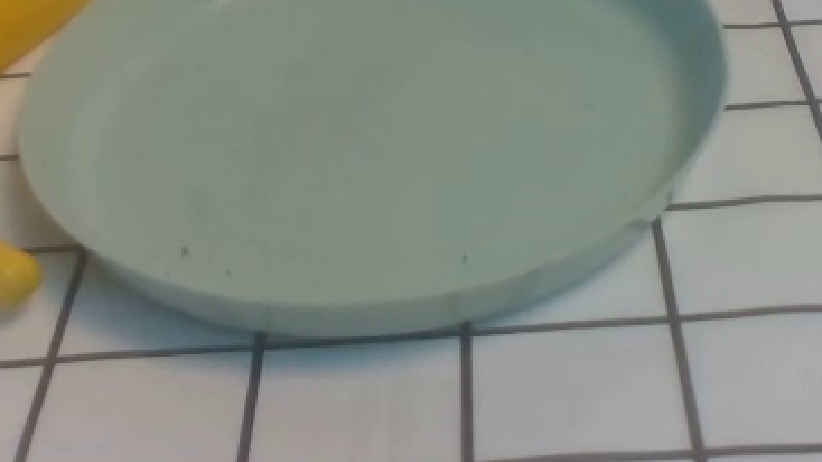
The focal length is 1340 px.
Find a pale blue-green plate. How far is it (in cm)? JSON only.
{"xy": [381, 115], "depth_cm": 37.1}
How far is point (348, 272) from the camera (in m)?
0.323
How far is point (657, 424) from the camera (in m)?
0.289
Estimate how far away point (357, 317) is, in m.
0.296
